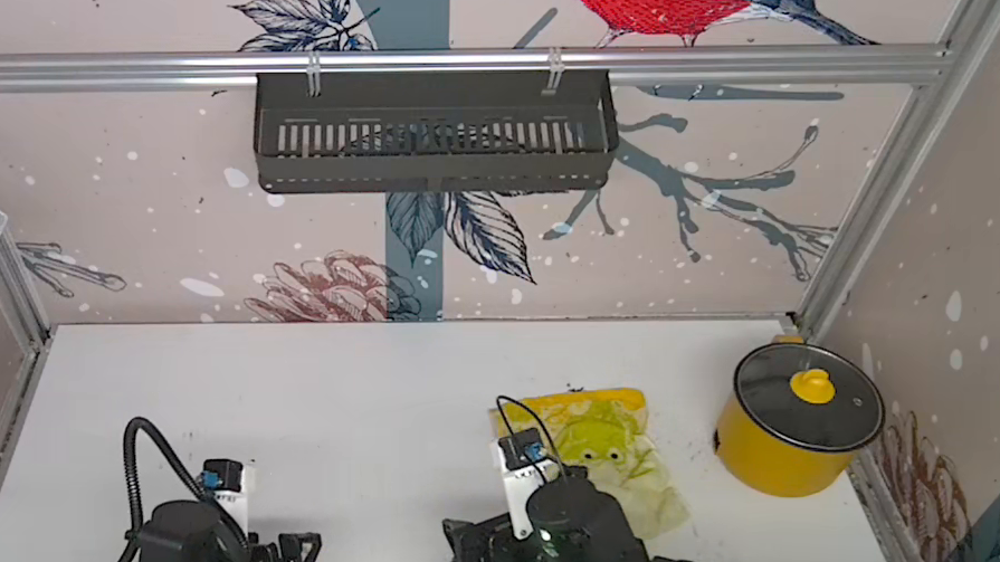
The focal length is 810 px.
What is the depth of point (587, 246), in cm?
118.4
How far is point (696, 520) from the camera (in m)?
1.013
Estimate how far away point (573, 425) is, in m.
1.096
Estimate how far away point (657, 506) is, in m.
1.014
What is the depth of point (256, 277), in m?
1.221
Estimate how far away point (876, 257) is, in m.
1.135
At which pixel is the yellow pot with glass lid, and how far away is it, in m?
(793, 417), 0.972 m
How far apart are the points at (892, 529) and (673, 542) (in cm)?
32.2
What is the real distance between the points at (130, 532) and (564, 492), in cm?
35.1
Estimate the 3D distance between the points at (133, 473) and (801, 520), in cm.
81.6
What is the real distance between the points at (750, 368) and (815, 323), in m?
0.308
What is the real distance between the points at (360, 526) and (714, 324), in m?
0.632
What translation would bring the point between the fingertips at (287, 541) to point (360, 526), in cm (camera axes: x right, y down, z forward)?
7.4, 1.0, 15.9
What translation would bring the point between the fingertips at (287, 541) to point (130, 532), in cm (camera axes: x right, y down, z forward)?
-10.4, -4.6, -21.5
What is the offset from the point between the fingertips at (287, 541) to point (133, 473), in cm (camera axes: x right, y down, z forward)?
-10.2, -9.4, -21.2
